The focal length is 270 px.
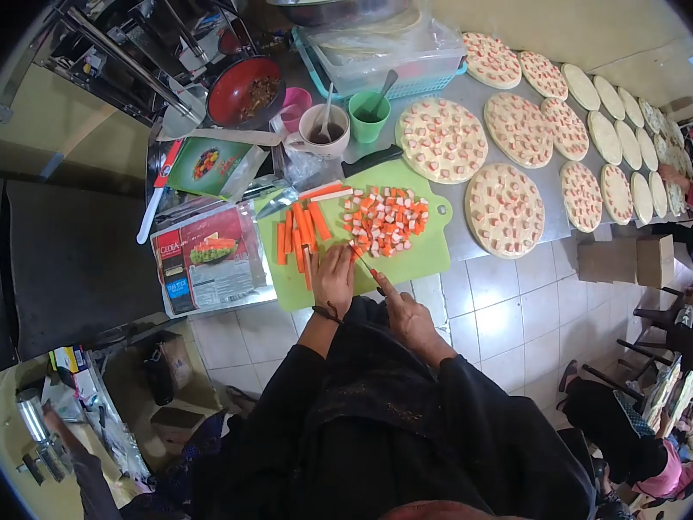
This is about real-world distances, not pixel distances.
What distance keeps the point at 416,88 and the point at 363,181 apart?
0.242 m

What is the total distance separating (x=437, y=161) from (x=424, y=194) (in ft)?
0.237

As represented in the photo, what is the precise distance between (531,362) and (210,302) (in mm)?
1652

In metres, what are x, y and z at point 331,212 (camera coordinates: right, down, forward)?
(-0.029, -0.090, 0.505)

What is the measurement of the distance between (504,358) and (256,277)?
4.574 ft

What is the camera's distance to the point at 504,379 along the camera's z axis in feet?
4.051

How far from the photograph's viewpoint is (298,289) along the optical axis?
0.508 m

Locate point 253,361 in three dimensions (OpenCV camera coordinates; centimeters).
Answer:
(-50.2, 53.4, 128.6)

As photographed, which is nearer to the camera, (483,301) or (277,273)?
(277,273)

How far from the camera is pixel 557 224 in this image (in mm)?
494

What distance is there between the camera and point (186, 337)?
49.54 inches

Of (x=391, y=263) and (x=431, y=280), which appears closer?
(x=391, y=263)

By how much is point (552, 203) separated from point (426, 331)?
0.459m

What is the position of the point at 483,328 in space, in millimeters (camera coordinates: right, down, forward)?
(726, 358, 1249)

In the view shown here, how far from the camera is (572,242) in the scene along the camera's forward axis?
47.25 inches

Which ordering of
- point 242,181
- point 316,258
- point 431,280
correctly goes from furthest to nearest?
point 431,280 → point 316,258 → point 242,181

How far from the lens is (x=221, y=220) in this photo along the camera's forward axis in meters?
0.489

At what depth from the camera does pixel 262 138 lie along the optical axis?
0.412 meters

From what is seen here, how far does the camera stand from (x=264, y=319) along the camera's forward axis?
1277 mm

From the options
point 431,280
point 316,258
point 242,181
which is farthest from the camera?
point 431,280

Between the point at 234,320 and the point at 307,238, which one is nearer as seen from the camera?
the point at 307,238

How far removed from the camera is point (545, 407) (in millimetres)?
1231

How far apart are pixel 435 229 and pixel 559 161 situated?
18.50 inches
